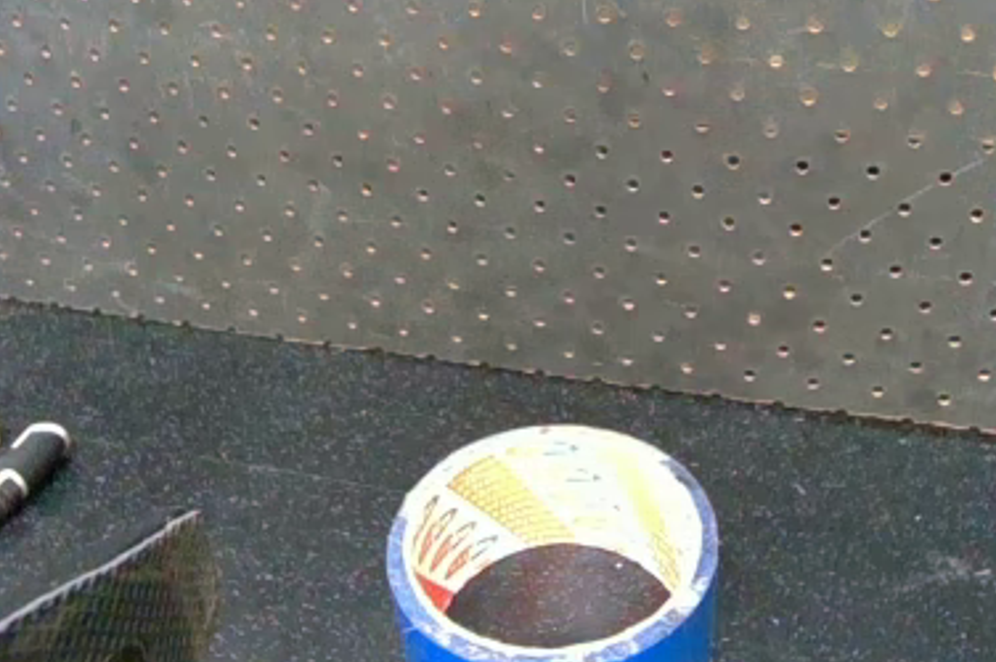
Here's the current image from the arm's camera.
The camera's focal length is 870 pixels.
Is the gripper pointing at the pegboard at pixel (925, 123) tightly enough, meaning within 0.05 m? Answer yes or no.
Answer: no
what sideways move puts the gripper in line with the tape roll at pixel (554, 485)? Roughly is fine. Tell me briefly.
Answer: Best guess: 0.02 m to the left.
How far must I push the gripper forward so the fingertips line up with the pegboard? Roughly is fine. Tell me briefly.
Answer: About 0.23 m, forward only.
Would a 0.3 m advance of the TCP along its approach vector fall short of the tape roll? Answer yes or no.
Answer: no
